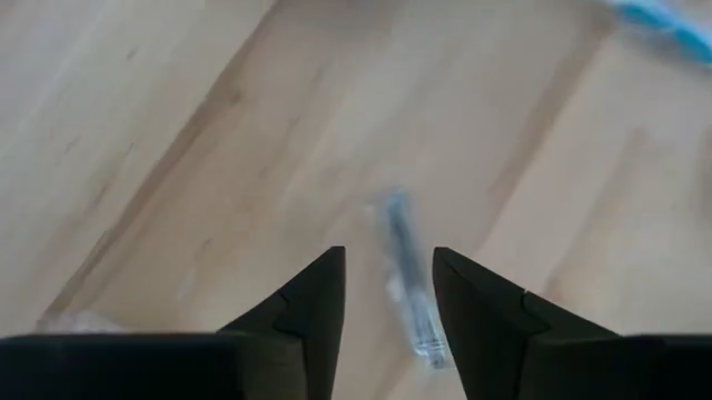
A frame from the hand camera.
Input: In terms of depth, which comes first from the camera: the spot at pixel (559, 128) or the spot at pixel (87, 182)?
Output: spot at pixel (87, 182)
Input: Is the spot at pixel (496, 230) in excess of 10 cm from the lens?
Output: yes
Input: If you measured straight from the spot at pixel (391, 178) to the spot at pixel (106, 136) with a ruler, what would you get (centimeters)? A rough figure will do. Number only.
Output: 11
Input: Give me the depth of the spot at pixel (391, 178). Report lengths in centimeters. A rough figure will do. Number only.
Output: 16
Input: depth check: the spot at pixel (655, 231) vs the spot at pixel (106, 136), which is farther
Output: spot at pixel (655, 231)
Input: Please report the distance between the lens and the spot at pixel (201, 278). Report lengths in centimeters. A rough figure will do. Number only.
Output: 15
